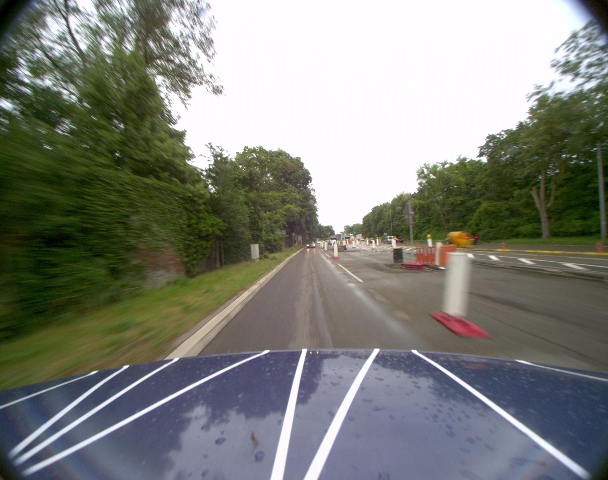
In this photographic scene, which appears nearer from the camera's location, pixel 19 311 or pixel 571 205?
pixel 19 311

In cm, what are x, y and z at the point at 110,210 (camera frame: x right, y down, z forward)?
(-626, -103, 687)

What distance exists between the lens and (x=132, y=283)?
7.22 meters

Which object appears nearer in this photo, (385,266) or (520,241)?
(385,266)

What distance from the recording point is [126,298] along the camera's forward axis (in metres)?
6.19

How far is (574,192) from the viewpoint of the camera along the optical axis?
20.9m

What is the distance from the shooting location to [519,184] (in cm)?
2902

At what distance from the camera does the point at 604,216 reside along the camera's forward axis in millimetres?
18704

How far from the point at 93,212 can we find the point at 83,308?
3.18 metres

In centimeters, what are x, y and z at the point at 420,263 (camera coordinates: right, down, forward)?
(631, 114, 1170)

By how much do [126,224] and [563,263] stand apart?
18.6 metres

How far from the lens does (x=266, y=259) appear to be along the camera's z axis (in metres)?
17.6

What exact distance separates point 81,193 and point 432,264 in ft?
45.2

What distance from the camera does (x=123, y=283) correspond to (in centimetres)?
705

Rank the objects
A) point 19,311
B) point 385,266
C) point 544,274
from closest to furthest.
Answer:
1. point 19,311
2. point 544,274
3. point 385,266

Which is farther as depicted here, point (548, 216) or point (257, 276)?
point (548, 216)

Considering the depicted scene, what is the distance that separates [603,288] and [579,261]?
6532 mm

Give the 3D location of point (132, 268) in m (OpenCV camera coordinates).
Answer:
(-5.95, 0.91, 7.37)

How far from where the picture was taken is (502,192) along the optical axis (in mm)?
30219

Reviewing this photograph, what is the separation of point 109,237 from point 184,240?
2848mm

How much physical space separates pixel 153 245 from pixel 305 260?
40.0 ft

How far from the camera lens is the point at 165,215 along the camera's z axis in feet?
27.8

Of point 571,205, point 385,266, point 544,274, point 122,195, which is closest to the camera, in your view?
point 122,195
